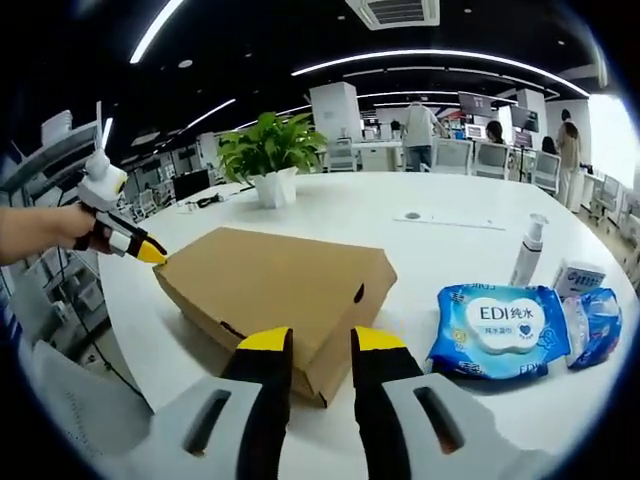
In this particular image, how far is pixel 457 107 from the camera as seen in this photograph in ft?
15.125

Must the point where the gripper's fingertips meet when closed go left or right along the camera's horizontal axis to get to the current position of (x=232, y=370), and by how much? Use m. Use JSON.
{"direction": "left", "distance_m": 0.046}

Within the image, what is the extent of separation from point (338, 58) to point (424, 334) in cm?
436.9

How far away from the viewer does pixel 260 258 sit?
232 mm

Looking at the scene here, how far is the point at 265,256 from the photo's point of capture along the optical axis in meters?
0.234

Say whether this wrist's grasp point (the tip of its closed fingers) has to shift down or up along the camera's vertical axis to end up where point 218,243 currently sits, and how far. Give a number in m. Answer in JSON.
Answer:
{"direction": "up", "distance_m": 0.045}

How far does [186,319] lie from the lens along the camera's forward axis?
0.277m

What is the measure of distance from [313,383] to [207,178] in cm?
307.9

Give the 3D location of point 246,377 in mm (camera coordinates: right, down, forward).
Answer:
(-28, 53, 62)

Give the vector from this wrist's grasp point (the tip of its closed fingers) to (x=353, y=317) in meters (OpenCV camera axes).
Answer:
(0.015, 0.009, 0.030)

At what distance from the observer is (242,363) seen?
0.232 feet

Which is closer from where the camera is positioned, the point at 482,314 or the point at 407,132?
the point at 482,314

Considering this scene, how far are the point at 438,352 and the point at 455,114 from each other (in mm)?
7261

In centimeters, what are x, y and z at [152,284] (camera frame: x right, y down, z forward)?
(-40.7, 11.7, 38.0)

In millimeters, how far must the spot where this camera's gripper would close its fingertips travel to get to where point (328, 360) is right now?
35

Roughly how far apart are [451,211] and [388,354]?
0.539m

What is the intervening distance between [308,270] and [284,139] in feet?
1.847

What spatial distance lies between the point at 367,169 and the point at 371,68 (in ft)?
10.039

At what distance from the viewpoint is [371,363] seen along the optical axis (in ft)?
0.239

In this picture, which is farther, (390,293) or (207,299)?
(390,293)

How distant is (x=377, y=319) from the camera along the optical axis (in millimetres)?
244

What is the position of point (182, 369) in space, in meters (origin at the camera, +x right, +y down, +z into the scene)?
(-0.181, 0.174, 0.189)

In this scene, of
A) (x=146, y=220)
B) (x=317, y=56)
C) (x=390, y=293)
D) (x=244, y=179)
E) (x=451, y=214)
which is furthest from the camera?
(x=317, y=56)

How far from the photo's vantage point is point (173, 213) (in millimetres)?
1042

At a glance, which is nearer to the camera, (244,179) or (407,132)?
(244,179)

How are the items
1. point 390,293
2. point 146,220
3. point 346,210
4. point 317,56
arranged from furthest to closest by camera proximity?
point 317,56 > point 146,220 > point 346,210 > point 390,293

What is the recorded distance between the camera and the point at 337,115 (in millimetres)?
4877
